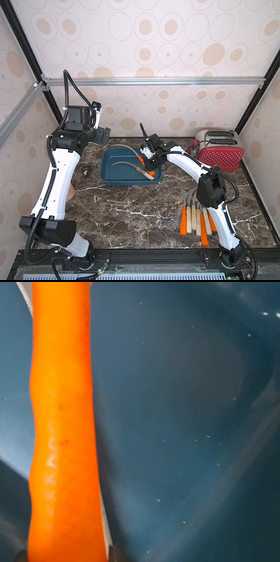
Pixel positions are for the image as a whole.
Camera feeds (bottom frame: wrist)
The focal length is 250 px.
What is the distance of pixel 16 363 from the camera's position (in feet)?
0.51

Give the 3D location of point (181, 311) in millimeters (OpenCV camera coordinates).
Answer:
(24, -64, 167)

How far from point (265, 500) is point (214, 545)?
1.40 inches

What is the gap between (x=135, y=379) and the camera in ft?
0.54

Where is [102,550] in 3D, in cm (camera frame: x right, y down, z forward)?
(-1.2, 3.8, 7.8)

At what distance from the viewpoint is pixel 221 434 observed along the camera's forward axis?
17.4 cm

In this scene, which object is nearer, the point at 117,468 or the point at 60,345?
the point at 60,345

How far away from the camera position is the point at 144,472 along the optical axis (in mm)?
169

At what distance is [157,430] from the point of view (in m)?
0.17

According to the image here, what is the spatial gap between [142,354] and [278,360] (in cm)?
7.7

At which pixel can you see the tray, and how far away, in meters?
(197, 373), 0.170 meters

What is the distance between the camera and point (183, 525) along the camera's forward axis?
0.17m

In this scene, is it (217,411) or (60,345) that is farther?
(217,411)

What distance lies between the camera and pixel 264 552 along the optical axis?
13.6cm

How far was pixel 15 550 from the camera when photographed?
6.12 inches

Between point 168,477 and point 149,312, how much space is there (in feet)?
0.32

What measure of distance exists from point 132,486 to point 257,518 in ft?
0.22
